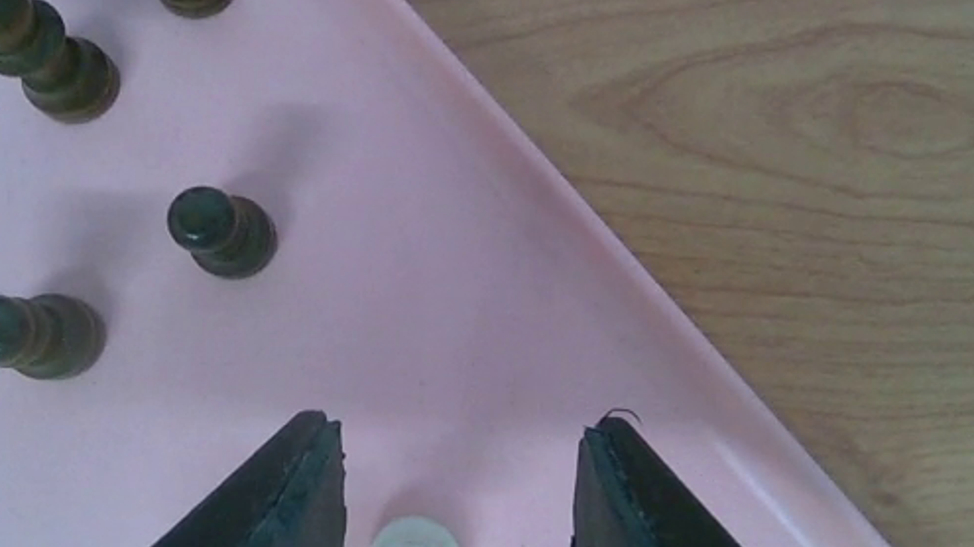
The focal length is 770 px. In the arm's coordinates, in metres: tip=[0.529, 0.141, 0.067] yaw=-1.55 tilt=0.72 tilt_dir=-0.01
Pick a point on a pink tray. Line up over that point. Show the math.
Pink tray: at (447, 305)
Where the gripper would land: (461, 442)
Gap right in the image ≈ -0.003 m
Gap up in the image ≈ 0.025 m
Image right, in the arm's axes = (cos(yaw), sin(yaw)) = (cos(-1.55), sin(-1.55)) = (0.021, -1.000)
Image up, in the arm's axes = (-sin(yaw), cos(yaw)) = (1.000, 0.021)
Move = gap right × image right + gap up × image up = -0.003 × (0.021, -1.000) + 0.025 × (1.000, 0.021) = (0.025, 0.004) m
New position = tip + move = (0.529, 0.141) + (0.025, 0.004) = (0.554, 0.145) m
Length of the move = √(0.025² + 0.004²) = 0.025 m
Already lined up (within 0.02 m)? 0.025 ≥ 0.02, so no
